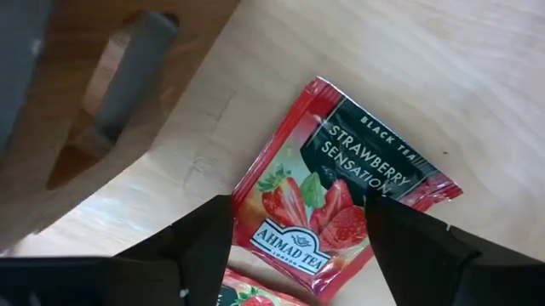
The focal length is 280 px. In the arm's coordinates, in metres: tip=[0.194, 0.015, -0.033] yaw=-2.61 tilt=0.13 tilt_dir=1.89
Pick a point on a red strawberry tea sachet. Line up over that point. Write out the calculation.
Red strawberry tea sachet: pixel (341, 200)
Where the gripper would land: (300, 200)
Offset right in the image ≈ 0.014 m
Offset up in the image ≈ 0.004 m
Image right, in the arm's axes = (cos(yaw), sin(yaw)) = (cos(-2.61), sin(-2.61)) = (-0.862, -0.507)
Image up, in the arm's axes = (-sin(yaw), cos(yaw)) = (0.507, -0.862)
Move = offset right * image right + offset up * image up = 0.014 * (-0.862, -0.507) + 0.004 * (0.507, -0.862) = (-0.010, -0.011) m
Goal = tip + move = (0.194, 0.015) + (-0.010, -0.011) = (0.184, 0.004) m
Distance to move = sqrt((-0.010)^2 + (-0.011)^2) = 0.015 m
Lined up before moving (within 0.02 m)? 0.015 < 0.02, so yes
